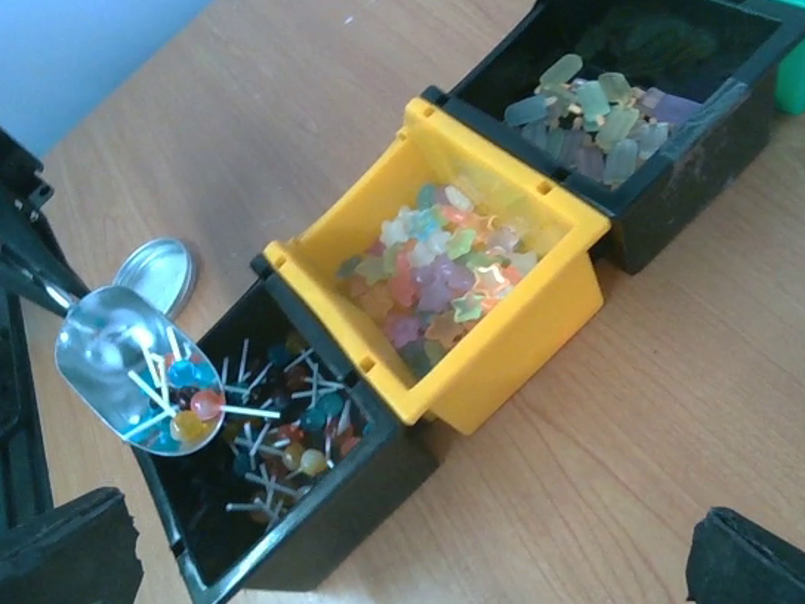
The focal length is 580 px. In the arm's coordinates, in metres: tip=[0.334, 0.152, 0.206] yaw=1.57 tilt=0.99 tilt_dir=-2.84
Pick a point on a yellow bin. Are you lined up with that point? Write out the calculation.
Yellow bin: at (555, 299)
Spot straight below the gripper: (600, 595)
Gap right in the picture: about 0.003 m
Gap up in the picture: about 0.121 m
Picture right, in the arm's axes = (cos(yaw), sin(yaw)) = (cos(1.57), sin(1.57)) = (0.001, 1.000)
Picture up, in the arm's axes = (-sin(yaw), cos(yaw)) = (-1.000, 0.001)
Move = gap right * picture right + gap up * picture up = 0.003 * (0.001, 1.000) + 0.121 * (-1.000, 0.001) = (-0.121, 0.003) m
Target = tip + move = (0.334, 0.152) + (-0.121, 0.003) = (0.213, 0.155) m
Distance to move = sqrt((-0.121)^2 + 0.003^2) = 0.121 m
Lined up (within 0.02 m)? 0.121 >= 0.02, so no
